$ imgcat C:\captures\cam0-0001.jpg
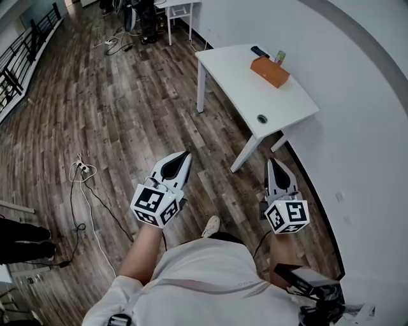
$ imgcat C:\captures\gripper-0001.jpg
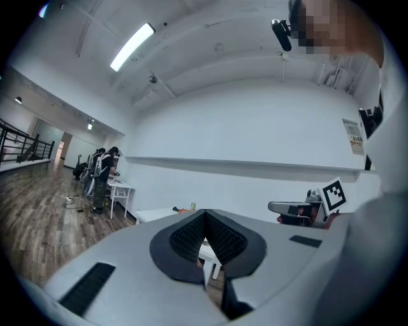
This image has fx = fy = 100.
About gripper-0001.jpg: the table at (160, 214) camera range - 86cm
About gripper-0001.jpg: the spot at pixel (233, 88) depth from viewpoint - 140cm
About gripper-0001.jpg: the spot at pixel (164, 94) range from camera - 200cm
